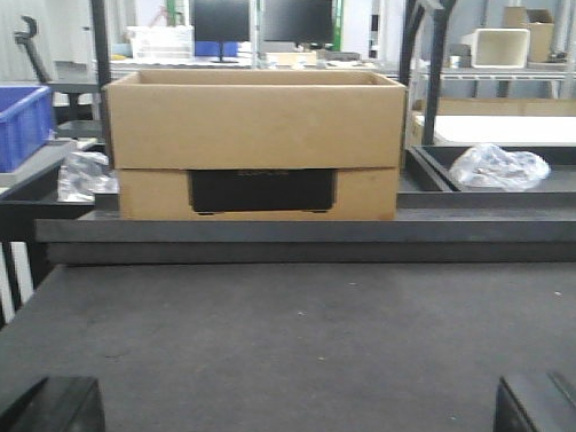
the cardboard box at column 252, row 126 real-world length: 0.44 m.
depth of the cardboard box at column 252, row 126: 0.87 m.
